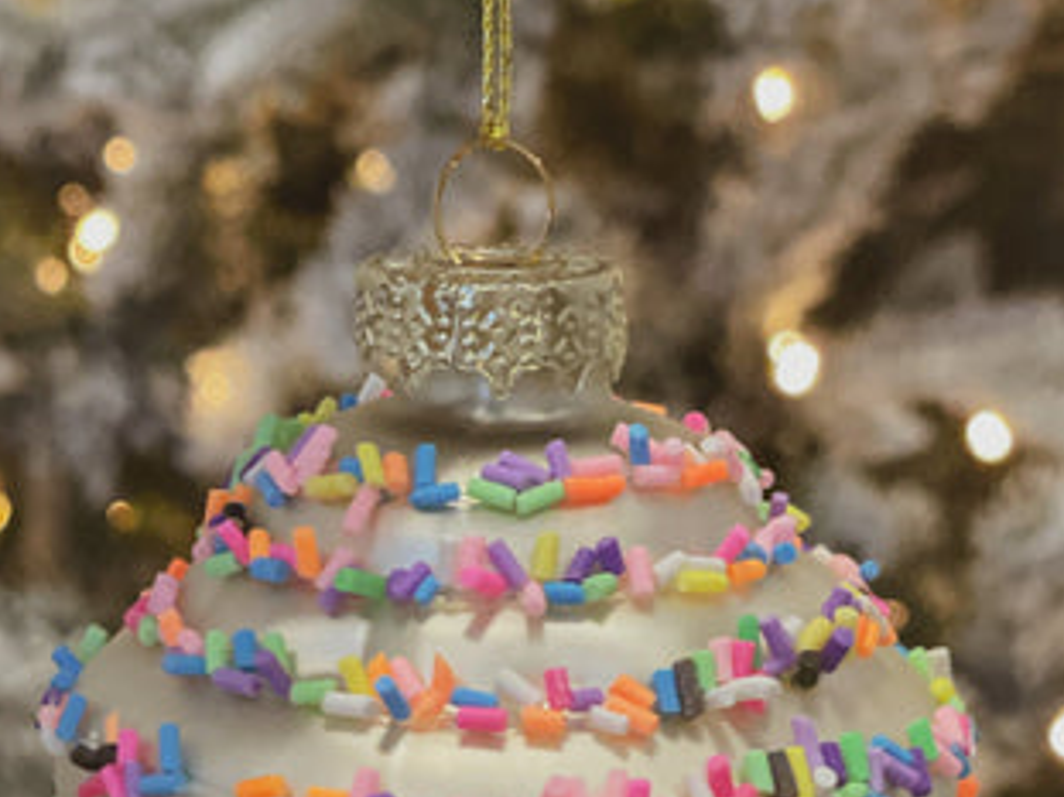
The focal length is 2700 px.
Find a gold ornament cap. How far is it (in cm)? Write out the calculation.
Pixel: (494, 326)
Edges: (357, 319), (624, 333)
Size in pixels = sqrt((624 - 357)^2 + (333 - 319)^2) = 267 px
Actual size ≈ 2.2 cm
Depth = focal length * actual size / size in pixels = 2700 * 2.2 / 267 = 22.2 cm
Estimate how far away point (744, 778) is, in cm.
20.5
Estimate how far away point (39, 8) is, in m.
0.276
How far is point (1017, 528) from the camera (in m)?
0.287
